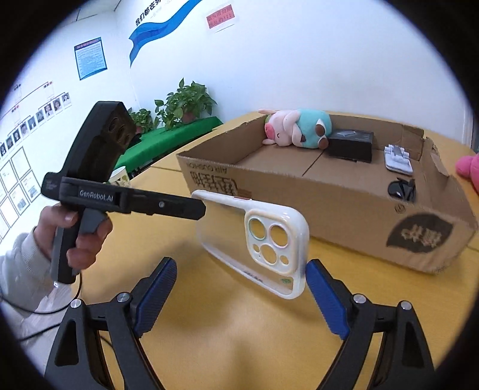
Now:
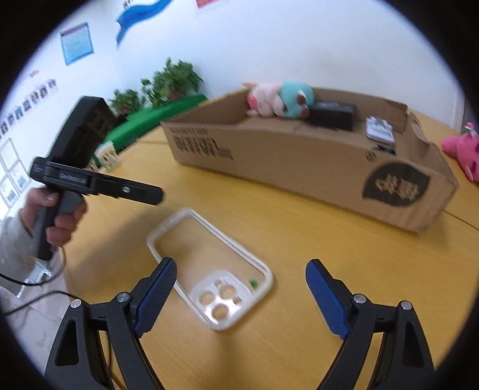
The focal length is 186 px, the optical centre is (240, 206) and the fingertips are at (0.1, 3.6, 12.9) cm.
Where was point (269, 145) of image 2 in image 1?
[293, 190]
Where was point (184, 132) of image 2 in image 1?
[202, 168]
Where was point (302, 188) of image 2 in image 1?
[324, 234]
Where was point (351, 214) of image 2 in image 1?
[371, 259]
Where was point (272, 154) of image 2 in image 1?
[296, 199]
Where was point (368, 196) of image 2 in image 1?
[391, 244]
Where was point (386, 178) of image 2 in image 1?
[412, 228]
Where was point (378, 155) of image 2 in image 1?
[407, 207]
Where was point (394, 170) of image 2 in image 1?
[420, 221]
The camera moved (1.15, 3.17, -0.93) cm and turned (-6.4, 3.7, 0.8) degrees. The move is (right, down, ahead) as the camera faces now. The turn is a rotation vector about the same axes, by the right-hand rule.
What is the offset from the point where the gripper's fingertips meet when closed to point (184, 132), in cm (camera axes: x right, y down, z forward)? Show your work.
Match in image 1: (202, 168)
Lens distortion: too large to triangulate
Estimated depth ≈ 27.8 cm
Right of the camera ≈ -9.1 cm
Down from the camera ≈ -12.1 cm
From the fingertips = (right, down, depth) − fingertips = (-9.1, -12.1, 27.8) − (0.1, 3.6, 12.9) = (-9.2, -15.7, 14.9) cm
Would the fingertips close on that exact spot? no
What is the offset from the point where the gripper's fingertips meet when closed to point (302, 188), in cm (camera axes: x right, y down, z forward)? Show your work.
Match in image 1: (324, 234)
Lens distortion: too large to triangulate
Estimated depth ≈ 22.5 cm
Right of the camera ≈ 7.8 cm
Down from the camera ≈ -2.2 cm
From the fingertips = (right, down, depth) − fingertips = (7.8, -2.2, 22.5) − (0.1, 3.6, 12.9) = (7.7, -5.8, 9.6) cm
Would the fingertips close on that exact spot? no
